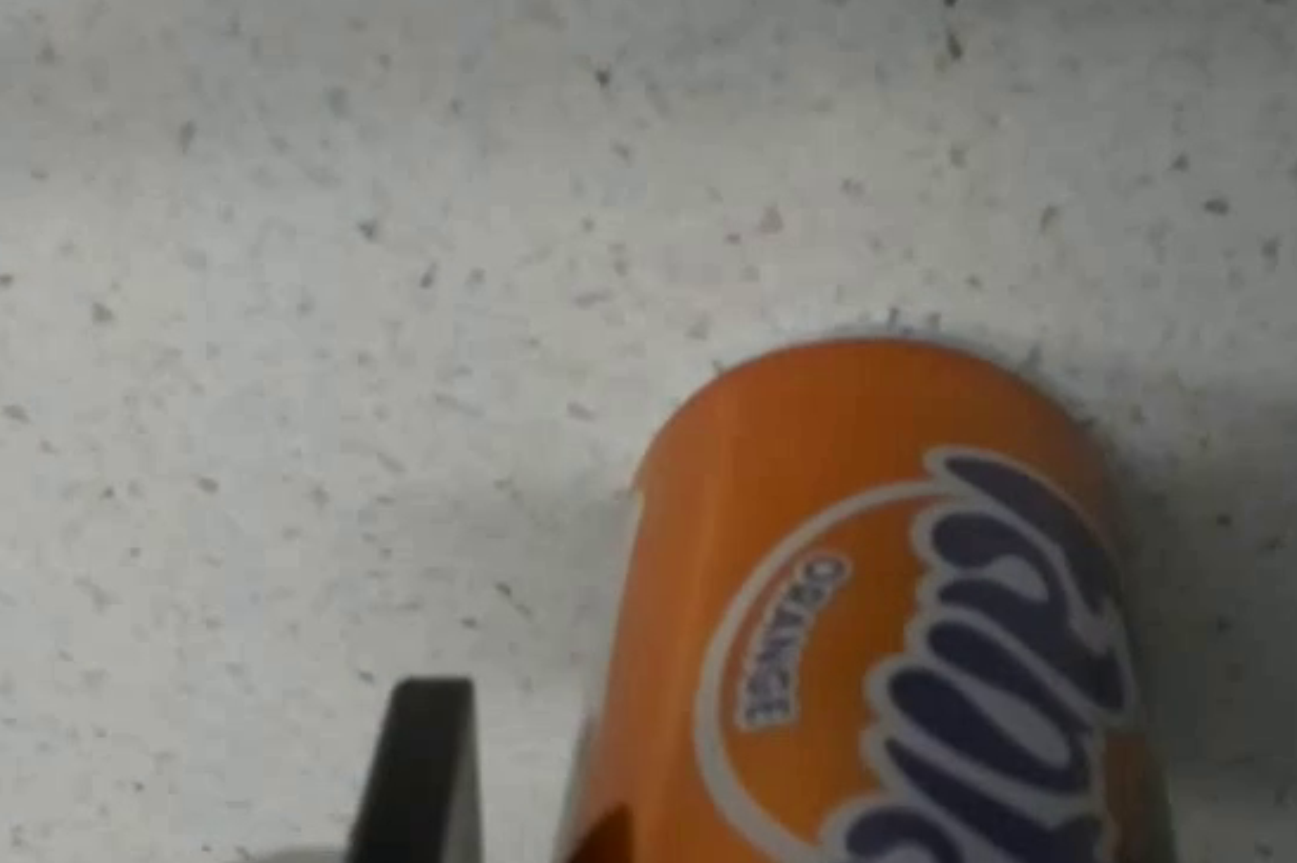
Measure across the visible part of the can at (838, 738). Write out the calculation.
True size ≈ 5.1 cm
Edge pixels: (579, 767), (1143, 706)
Apparent size = sqrt((1143 - 579)^2 + (767 - 706)^2) = 567 px
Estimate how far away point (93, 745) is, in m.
0.243
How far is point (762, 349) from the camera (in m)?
0.186
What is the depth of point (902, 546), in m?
0.157
